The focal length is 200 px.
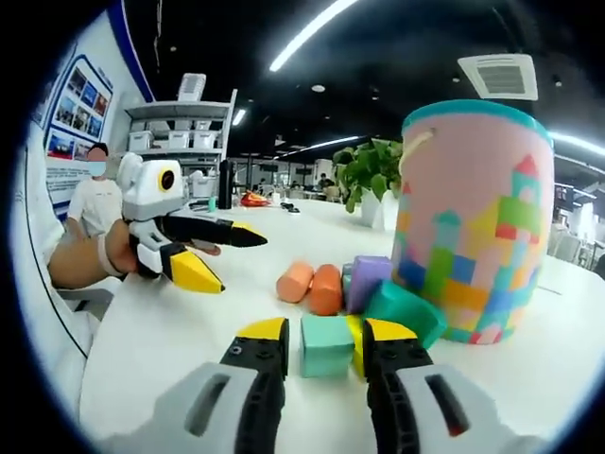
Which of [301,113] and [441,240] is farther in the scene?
[301,113]

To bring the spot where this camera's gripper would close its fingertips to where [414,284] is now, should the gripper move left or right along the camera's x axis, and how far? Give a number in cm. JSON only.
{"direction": "right", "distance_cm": 7.5}

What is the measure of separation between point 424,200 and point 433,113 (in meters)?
0.078

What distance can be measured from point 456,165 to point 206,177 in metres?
2.479

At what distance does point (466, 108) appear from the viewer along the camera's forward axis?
3.90 inches

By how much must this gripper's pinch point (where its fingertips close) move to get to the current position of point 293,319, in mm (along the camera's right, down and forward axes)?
(-34, 22, 34)

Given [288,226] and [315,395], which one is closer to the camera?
[315,395]

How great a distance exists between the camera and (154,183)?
153 millimetres

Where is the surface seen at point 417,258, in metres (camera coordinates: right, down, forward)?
(0.086, 0.024, 0.159)

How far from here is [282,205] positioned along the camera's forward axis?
0.984 metres

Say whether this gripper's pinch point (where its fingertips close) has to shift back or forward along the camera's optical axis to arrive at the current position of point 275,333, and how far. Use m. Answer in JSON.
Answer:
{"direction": "back", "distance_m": 0.042}

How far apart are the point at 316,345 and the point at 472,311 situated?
125 millimetres

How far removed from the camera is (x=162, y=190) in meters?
0.166

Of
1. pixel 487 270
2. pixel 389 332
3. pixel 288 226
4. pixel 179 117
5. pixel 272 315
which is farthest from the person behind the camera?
pixel 179 117

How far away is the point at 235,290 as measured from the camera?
0.640 feet

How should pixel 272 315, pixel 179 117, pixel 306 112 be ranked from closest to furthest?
pixel 272 315 < pixel 179 117 < pixel 306 112

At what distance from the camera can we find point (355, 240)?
0.453 metres

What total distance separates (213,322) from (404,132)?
266 mm

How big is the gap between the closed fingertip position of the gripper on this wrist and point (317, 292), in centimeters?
4.0

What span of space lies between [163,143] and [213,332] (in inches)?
168.40

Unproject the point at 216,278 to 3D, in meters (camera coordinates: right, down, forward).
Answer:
(-0.077, 0.035, 0.131)

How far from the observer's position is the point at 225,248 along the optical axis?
0.324 metres

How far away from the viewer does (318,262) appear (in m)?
0.303

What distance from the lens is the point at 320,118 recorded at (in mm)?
4140

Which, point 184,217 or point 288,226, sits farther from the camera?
point 288,226

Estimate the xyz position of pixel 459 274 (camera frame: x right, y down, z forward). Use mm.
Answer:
(107, 33, 121)

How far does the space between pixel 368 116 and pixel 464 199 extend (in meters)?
4.457
